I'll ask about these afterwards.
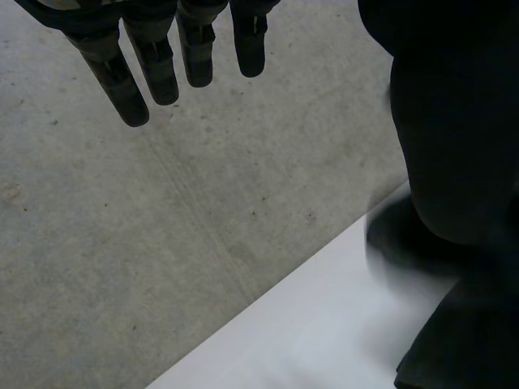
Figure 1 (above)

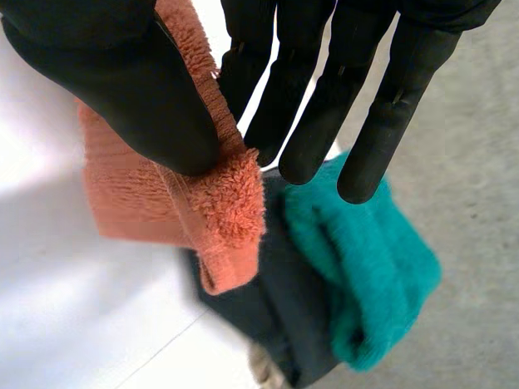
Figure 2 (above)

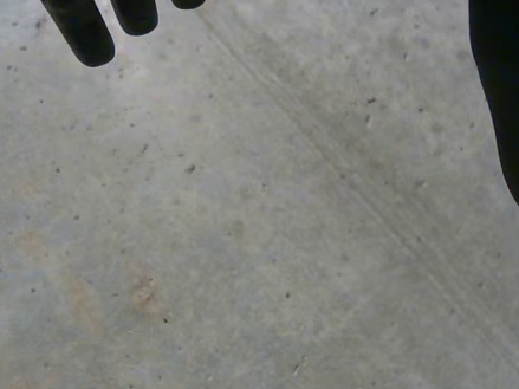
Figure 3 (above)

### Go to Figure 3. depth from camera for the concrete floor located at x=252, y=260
48.1 cm

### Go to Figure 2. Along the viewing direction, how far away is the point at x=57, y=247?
27.4 cm

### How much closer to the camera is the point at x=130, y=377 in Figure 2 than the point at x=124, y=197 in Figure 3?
21.3 cm

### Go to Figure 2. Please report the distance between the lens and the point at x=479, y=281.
64.4 cm

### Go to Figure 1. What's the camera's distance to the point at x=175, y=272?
60.9 cm

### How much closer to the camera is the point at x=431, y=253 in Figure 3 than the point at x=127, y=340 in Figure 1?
9.2 cm

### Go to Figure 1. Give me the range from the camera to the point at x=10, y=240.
52.2 cm

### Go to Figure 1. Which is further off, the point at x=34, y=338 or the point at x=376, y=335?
the point at x=34, y=338

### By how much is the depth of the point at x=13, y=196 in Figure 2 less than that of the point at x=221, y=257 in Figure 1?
38.5 cm

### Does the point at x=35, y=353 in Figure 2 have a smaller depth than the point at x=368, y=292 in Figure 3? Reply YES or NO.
YES

